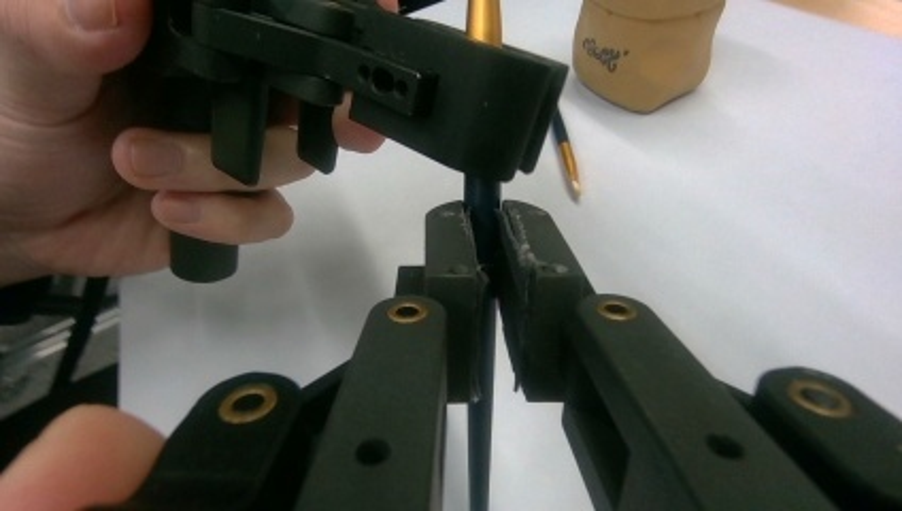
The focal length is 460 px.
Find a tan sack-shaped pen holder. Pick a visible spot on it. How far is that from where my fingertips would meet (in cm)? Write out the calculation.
Where the fingertips would meet: pixel (486, 282), depth ≈ 11.2 cm
Tan sack-shaped pen holder: pixel (643, 39), depth ≈ 25.5 cm
Forward = object depth - fingertip depth = 25.5 - 11.2 = 14.3 cm
Right of the fingertips ≈ 9.8 cm
Down from the fingertips ≈ -12.6 cm
Straight-line distance = sqrt(forward^2 + right^2 + down^2) = sqrt(14.3^2 + 9.8^2 + (-12.6)^2) = 21.4 cm
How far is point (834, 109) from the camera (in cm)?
26.4
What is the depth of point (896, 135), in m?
0.243
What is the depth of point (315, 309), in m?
0.228
